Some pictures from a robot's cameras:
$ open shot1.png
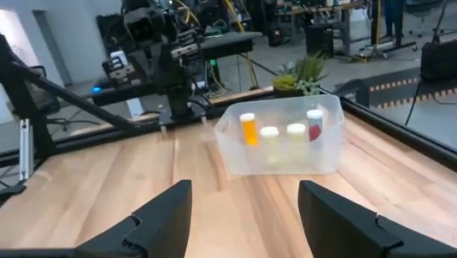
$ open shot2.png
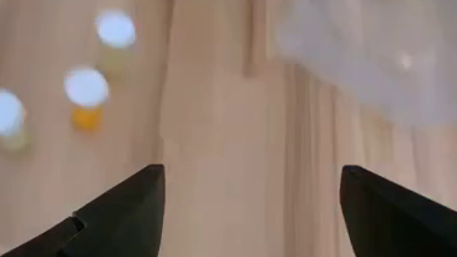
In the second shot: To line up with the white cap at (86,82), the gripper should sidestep left.
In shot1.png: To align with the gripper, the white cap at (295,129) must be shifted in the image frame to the left.
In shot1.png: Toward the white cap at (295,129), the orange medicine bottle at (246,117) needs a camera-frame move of 7 cm right, 3 cm down and 9 cm back.
